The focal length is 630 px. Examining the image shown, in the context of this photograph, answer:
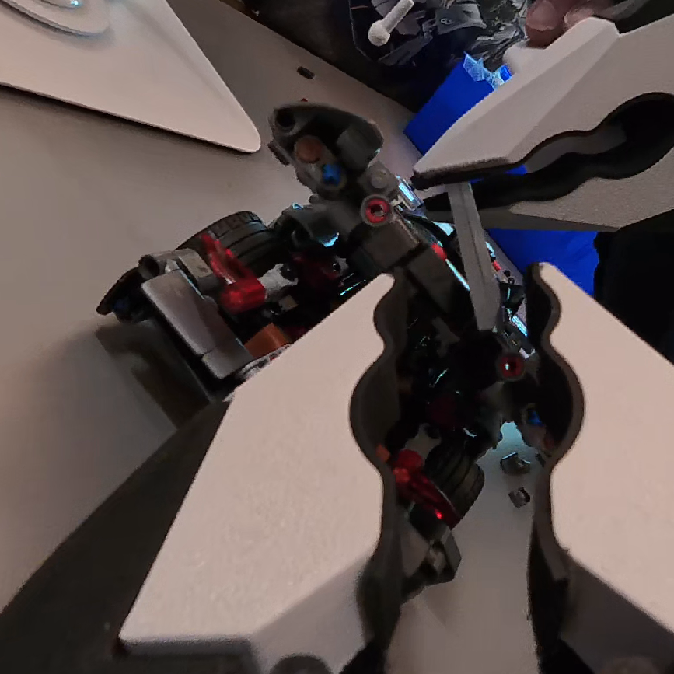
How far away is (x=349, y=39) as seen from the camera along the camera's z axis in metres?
0.61

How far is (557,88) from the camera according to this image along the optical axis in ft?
0.52

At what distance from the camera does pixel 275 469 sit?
85 millimetres

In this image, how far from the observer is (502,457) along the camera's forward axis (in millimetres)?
338

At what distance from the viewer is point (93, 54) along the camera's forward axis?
300 mm

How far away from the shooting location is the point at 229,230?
0.18 m

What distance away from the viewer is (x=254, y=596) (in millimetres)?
70

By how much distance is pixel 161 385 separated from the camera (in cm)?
20.6
